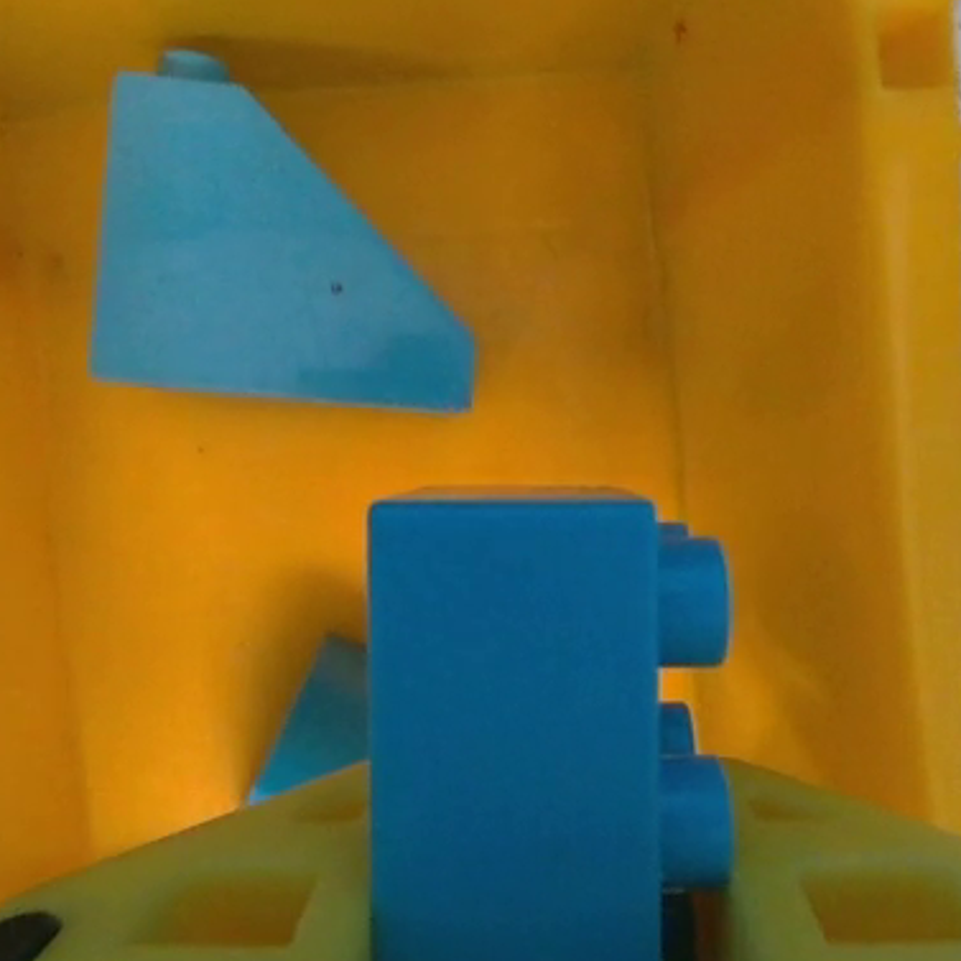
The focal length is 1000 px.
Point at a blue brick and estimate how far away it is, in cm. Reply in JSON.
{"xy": [513, 681], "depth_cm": 6.4}
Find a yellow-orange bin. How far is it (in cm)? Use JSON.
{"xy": [819, 200], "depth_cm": 10.0}
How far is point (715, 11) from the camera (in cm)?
12.0
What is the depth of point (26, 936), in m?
0.060
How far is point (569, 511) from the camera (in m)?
0.065
